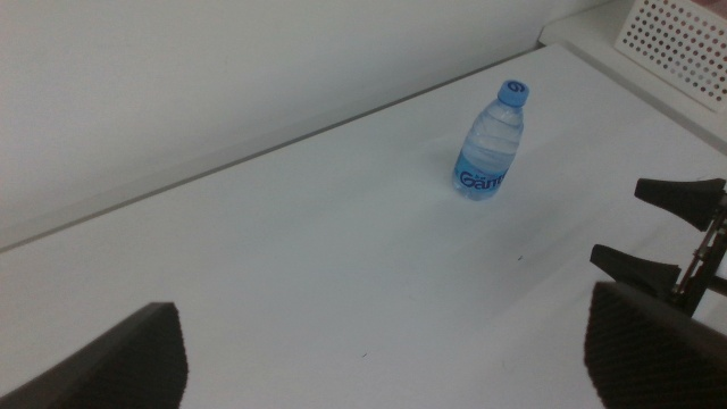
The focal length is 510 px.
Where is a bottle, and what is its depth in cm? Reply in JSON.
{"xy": [491, 145], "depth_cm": 61.9}
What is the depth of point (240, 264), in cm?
56.8
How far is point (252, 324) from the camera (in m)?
0.525
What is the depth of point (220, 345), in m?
0.507
